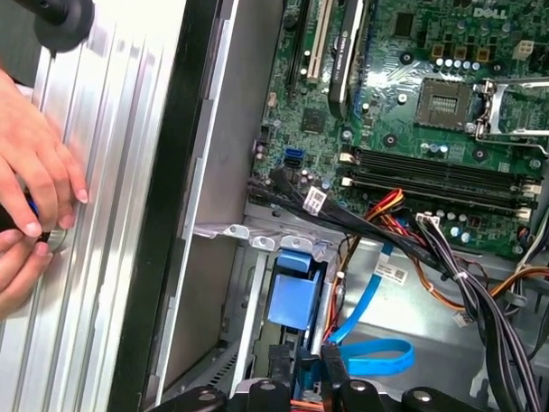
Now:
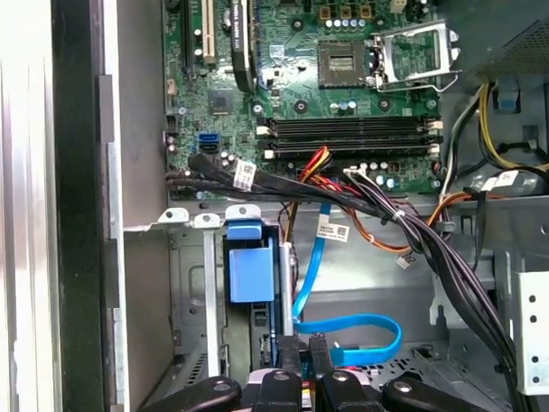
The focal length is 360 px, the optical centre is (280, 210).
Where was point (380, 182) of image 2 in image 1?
[455, 233]
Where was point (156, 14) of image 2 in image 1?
[274, 31]
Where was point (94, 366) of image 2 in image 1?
[145, 339]
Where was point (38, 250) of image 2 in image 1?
[133, 217]
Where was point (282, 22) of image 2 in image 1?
[391, 53]
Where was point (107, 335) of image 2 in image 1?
[160, 317]
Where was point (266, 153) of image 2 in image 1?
[344, 180]
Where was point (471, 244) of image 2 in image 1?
[539, 327]
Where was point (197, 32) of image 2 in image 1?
[306, 52]
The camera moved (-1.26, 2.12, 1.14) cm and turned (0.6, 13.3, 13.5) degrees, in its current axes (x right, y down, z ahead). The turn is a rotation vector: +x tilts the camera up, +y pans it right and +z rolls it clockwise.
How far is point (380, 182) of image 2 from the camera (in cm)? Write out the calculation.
Same point in image 1: (455, 233)
Lens distortion: small
With the camera's turn undone = (455, 233) rotated by (-0.6, -13.3, -13.5) degrees = (362, 206)
Parallax in y = 206 − 182 = 24 px
Pixels from centre = 206 − 210 = -4 px
Depth = (focal length × move down − pixels from centre × move ahead) ÷ parallax = (360 × 2.12 − (-4) × 1.14) ÷ 24 = (763.2 − (-4.56)) ÷ 24 = 767.76 ÷ 24 = 32.0 cm
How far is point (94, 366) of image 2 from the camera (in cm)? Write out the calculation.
Same point in image 1: (145, 339)
Lens distortion: small
With the camera's turn undone = (145, 339) rotated by (-0.6, -13.3, -13.5) degrees = (79, 400)
Parallax in y = 400 − 366 = 34 px
Pixels from centre = 400 − 210 = 190 px
Depth = (focal length × move down − pixels from centre × move ahead) ÷ parallax = (360 × 2.12 − 190 × 1.14) ÷ 34 = (763.2 − 216.6) ÷ 34 = 546.6 ÷ 34 = 16.1 cm
